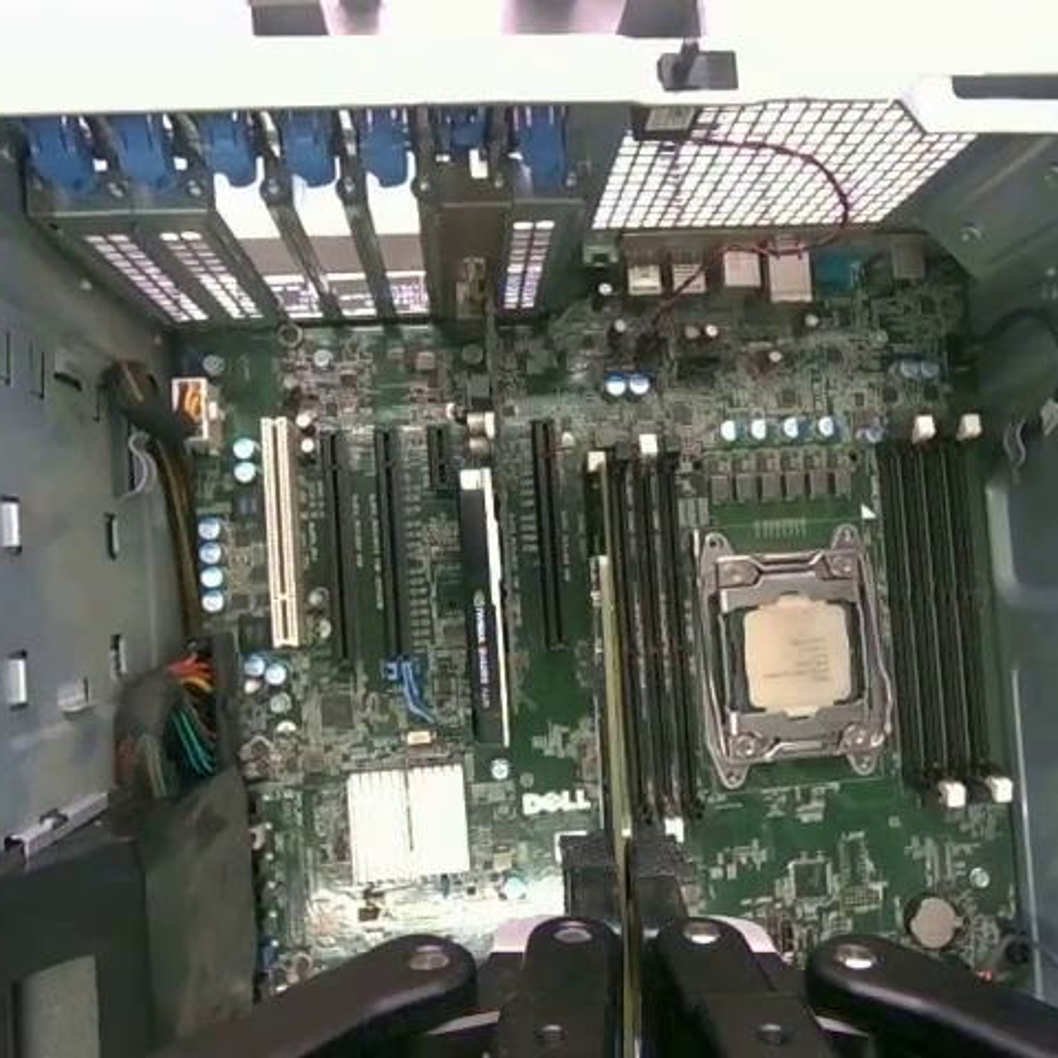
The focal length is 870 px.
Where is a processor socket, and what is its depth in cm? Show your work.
Location: (790, 653)
Edge pixels: (790, 553), (797, 758)
Apparent size = √((797 − 790)² + (758 − 553)²) = 205 px
Real size ≈ 8.3 cm
Depth = focal length × real size / apparent size = 870 × 8.3 / 205 = 35.2 cm
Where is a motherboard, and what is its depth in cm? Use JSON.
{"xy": [417, 664], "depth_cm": 33.5}
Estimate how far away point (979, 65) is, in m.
0.231
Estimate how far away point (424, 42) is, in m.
0.199
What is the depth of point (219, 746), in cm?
30.9
